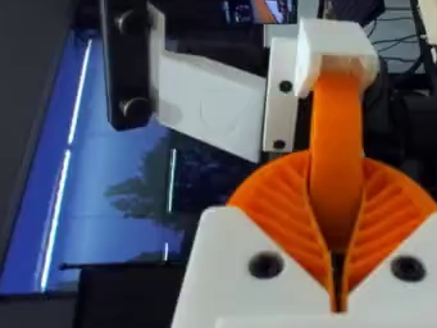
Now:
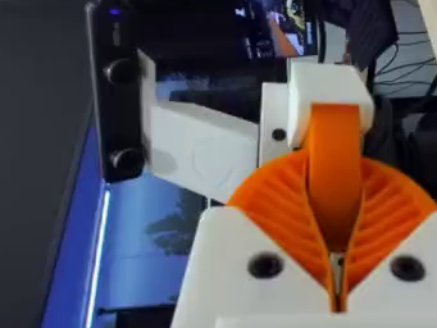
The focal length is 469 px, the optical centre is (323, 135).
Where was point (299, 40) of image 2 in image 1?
[279, 7]
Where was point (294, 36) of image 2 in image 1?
[274, 2]
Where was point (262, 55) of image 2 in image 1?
[240, 20]
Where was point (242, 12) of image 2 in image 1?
out of view
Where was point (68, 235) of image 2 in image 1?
[30, 189]
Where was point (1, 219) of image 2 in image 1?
out of view
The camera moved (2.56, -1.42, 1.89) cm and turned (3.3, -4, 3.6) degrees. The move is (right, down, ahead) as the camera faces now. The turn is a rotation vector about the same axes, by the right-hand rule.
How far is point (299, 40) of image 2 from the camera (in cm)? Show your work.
Same point in image 1: (279, 7)
Lens distortion: small
With the camera's turn undone = (279, 7) rotated by (-3.3, 4, -3.6) degrees = (305, 38)
Disparity in x = 305 - 299 = 6 px, too small to triangulate
Depth by eye ≈ 207.0 cm
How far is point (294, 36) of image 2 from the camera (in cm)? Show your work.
Same point in image 1: (274, 2)
Lens distortion: small
With the camera's turn undone = (274, 2) rotated by (-3.3, 4, -3.6) degrees = (300, 34)
Disparity in x = 300 - 294 = 6 px, too small to triangulate
Depth by eye ≈ 206.0 cm
